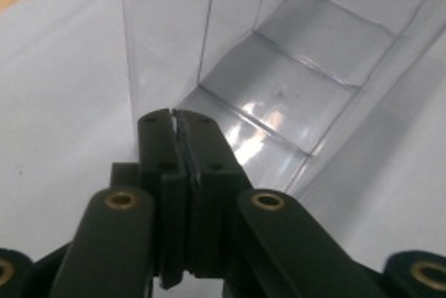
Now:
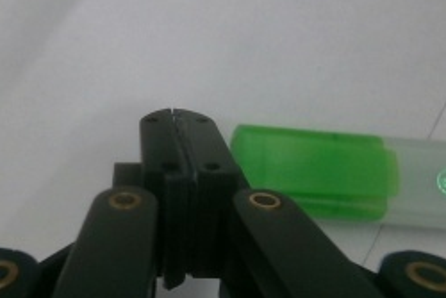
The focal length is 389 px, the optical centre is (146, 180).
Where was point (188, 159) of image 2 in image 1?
on the gripper
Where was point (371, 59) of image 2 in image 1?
out of view
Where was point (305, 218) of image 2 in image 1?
on the gripper
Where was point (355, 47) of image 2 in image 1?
out of view
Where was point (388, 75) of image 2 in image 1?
out of view
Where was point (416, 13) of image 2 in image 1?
out of view
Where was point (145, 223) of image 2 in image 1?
on the gripper
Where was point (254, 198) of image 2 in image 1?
on the gripper
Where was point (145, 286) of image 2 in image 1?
on the gripper
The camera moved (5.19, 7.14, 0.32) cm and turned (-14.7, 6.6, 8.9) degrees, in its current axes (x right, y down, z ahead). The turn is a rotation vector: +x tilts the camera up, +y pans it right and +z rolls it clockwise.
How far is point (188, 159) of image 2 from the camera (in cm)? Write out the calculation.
Same point in image 1: it moves with the camera, so can't triangulate
Depth by eye: about 8.7 cm
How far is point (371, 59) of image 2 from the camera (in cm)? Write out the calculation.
Same point in image 1: out of view, so can't triangulate
Depth by eye: about 12.5 cm
